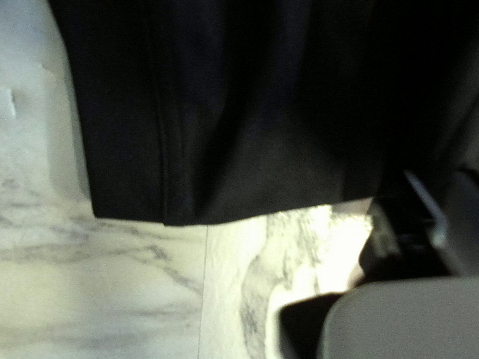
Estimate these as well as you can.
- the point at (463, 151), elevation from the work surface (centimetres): 1.6
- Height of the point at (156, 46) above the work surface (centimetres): 0.0
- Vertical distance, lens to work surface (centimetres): 14.7
